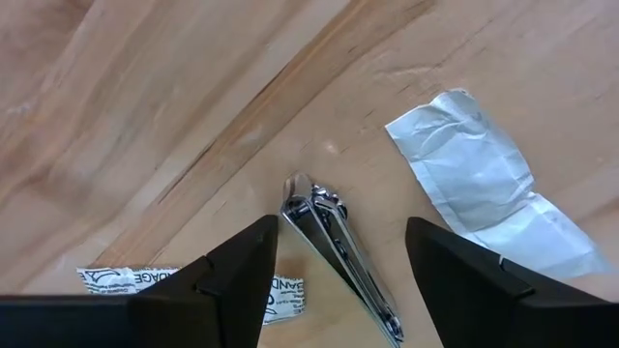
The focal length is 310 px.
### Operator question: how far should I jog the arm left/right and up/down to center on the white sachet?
4.3 cm to the right and 1.9 cm up, roughly.

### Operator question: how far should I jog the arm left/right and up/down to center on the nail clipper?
0.1 cm to the left and 0.6 cm down, roughly.

